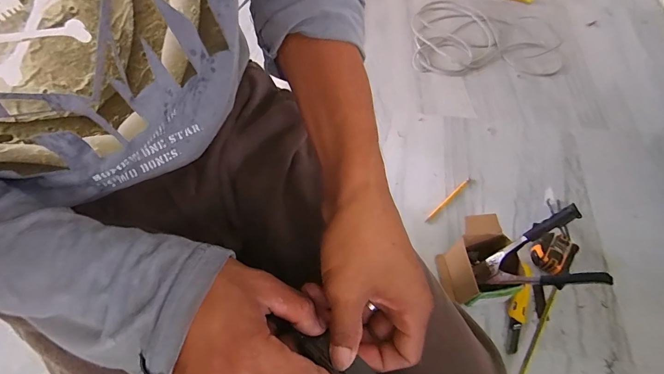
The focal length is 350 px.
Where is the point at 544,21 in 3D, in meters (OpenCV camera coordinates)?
(0.804, -0.626, 1.357)

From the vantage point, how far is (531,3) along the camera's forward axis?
139.3 centimetres

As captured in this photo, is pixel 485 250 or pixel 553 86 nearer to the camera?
pixel 485 250

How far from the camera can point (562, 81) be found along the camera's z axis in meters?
1.174

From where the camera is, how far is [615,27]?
4.760 ft

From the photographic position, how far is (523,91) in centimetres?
114.0

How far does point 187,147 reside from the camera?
28.6 cm

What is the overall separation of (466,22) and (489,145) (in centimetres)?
58.1

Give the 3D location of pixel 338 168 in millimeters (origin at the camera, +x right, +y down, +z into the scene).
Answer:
(4, -12, 228)

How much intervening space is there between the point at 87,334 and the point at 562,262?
874 mm

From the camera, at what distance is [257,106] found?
36.3 cm

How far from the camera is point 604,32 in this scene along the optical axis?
142.3 cm

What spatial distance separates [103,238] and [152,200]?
100mm

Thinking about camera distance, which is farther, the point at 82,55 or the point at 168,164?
the point at 168,164

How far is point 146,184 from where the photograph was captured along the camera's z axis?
0.986ft

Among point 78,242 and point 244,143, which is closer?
point 78,242

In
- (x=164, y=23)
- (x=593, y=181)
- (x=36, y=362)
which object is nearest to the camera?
(x=164, y=23)

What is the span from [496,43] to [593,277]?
90.5cm

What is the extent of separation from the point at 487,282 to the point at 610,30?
4.389 ft

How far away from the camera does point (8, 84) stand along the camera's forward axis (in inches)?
6.41

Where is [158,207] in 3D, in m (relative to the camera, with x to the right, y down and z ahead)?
(-0.148, 0.018, 0.297)

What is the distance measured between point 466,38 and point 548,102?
0.355m

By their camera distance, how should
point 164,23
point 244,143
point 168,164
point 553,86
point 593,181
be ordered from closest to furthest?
point 164,23
point 168,164
point 244,143
point 593,181
point 553,86
